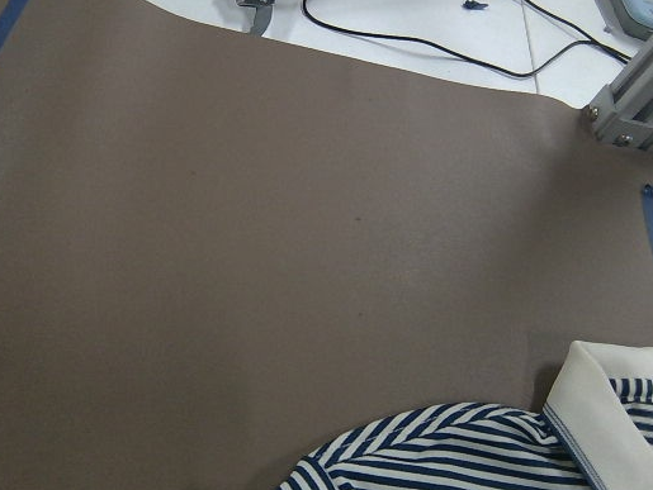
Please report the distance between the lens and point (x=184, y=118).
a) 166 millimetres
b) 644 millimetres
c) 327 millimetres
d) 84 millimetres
c
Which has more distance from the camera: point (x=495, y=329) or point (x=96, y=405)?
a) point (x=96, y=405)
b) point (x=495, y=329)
b
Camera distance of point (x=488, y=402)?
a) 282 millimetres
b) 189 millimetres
a
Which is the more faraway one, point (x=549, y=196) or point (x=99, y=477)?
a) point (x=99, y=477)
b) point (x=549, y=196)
b
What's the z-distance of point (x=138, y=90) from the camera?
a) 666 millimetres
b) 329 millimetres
b
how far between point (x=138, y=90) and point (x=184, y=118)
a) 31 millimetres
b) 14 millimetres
a
